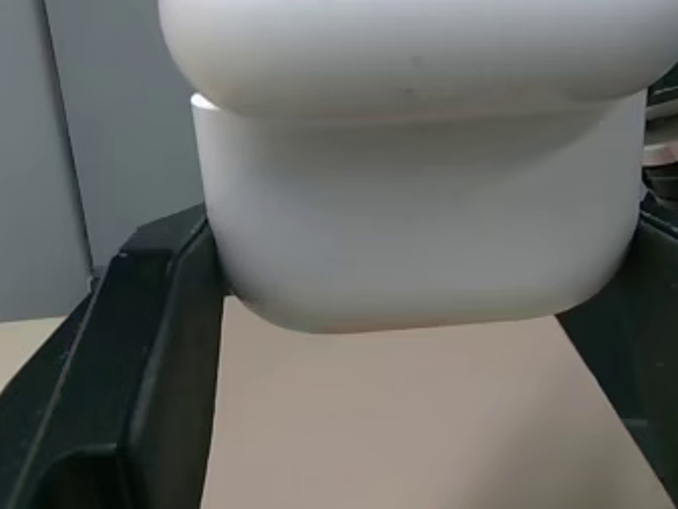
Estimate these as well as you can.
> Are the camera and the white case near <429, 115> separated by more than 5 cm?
yes
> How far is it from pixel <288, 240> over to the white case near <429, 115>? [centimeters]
2.2 cm
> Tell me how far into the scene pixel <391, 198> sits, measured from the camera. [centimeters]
8.4 cm
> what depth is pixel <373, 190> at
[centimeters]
8.3 cm
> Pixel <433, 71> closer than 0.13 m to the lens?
yes
